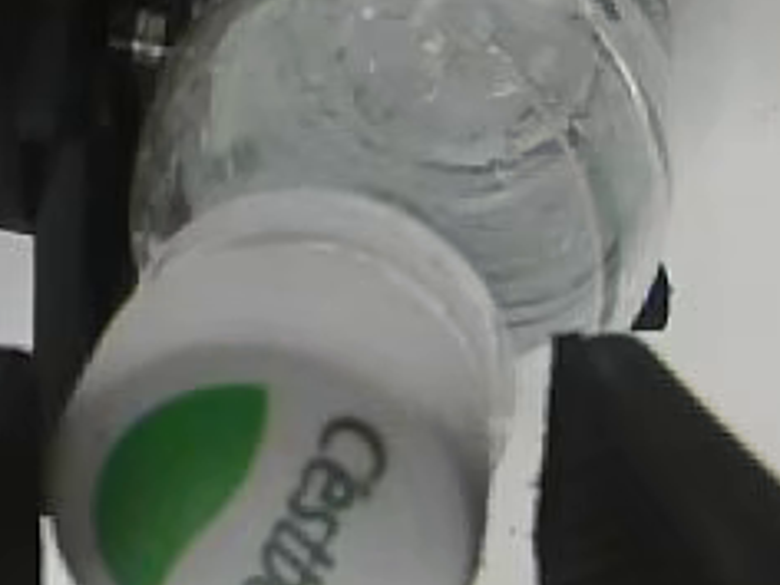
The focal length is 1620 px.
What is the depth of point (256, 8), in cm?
16.6
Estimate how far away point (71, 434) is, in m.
0.107
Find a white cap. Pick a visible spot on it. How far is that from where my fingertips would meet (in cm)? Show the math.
Where the fingertips would meet: pixel (293, 458), depth ≈ 12.1 cm
White cap: pixel (275, 444), depth ≈ 10.1 cm
Ahead = object depth - fingertip depth = 10.1 - 12.1 = -2.0 cm
Right of the fingertips ≈ -0.1 cm
Down from the fingertips ≈ -0.5 cm
Straight-line distance = √(ahead² + right² + down²) = √((-2.0)² + (-0.1)² + (-0.5)²) = 2.1 cm
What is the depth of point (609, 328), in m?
0.162
